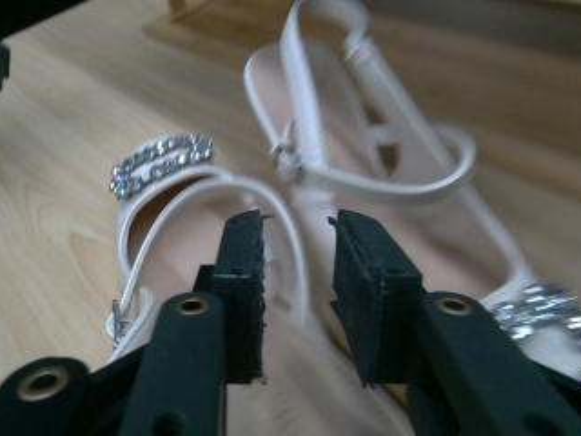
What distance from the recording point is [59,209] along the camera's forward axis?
256 mm

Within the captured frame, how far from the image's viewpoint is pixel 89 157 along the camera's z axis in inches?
11.46

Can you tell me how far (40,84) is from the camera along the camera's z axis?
0.373 meters

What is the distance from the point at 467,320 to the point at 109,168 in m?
0.273

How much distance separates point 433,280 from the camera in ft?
0.672

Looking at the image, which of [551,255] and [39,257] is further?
[39,257]

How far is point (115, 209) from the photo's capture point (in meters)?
0.253

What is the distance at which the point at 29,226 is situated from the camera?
248 millimetres

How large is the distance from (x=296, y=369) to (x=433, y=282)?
0.082 m

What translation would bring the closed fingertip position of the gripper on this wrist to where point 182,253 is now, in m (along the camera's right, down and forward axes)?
(-0.062, 0.013, 0.104)

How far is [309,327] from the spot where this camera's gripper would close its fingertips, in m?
0.088

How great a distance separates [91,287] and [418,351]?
19.4 centimetres

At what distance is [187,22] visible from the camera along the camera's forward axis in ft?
1.381

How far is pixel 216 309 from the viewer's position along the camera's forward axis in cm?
6.8

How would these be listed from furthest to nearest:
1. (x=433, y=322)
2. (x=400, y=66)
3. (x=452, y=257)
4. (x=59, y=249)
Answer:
(x=400, y=66)
(x=59, y=249)
(x=452, y=257)
(x=433, y=322)

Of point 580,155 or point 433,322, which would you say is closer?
point 433,322

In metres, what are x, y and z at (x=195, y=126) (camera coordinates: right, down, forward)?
(-0.076, -0.072, 0.307)

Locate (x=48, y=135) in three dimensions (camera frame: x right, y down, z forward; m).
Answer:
(-0.202, -0.069, 0.315)

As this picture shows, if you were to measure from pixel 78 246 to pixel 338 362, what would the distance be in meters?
0.168

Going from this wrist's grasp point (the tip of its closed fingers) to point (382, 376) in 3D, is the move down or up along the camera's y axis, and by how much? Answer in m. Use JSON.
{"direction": "down", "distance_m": 0.025}

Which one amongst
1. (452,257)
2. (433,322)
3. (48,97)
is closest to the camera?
(433,322)

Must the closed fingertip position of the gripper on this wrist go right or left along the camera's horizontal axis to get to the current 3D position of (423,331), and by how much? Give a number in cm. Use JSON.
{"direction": "right", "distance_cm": 2.2}

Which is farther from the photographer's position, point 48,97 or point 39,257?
point 48,97

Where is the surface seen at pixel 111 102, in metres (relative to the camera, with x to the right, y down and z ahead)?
(-0.159, -0.103, 0.340)

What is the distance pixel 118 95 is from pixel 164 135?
0.086 metres

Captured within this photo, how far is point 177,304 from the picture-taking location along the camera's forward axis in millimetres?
69

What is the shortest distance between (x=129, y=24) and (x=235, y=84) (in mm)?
208
